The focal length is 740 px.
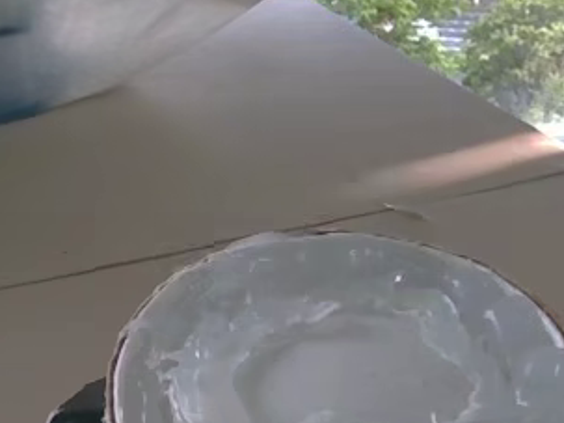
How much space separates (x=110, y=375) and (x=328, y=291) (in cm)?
2.6

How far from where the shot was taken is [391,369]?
0.243 ft

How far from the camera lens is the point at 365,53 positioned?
40.7 centimetres

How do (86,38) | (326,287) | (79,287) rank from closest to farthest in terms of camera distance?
1. (326,287)
2. (79,287)
3. (86,38)

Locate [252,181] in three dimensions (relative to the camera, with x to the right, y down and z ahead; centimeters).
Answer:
(-1.1, -1.1, 28.3)

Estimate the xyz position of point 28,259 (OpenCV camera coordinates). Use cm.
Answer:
(-8.3, 1.6, 23.9)

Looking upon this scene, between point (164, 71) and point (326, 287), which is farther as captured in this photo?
point (164, 71)

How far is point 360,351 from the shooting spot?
76 millimetres

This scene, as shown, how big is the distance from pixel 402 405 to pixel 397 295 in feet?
0.051

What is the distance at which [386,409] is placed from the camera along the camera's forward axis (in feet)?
0.230

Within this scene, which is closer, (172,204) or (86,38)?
(172,204)

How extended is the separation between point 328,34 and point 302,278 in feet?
1.230

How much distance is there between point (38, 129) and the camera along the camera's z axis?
346mm

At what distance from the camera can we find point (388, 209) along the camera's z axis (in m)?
0.258

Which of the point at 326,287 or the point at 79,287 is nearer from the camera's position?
the point at 326,287

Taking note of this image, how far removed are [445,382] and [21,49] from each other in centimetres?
33.5

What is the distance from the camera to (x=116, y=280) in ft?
0.739

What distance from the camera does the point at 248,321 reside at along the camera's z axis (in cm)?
7.8

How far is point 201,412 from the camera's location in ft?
0.224

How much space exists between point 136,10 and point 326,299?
334mm

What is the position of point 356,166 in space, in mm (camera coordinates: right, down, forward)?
(29, -17, 291)

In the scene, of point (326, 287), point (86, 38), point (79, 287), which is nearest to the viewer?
point (326, 287)

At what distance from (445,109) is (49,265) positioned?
18.9 centimetres
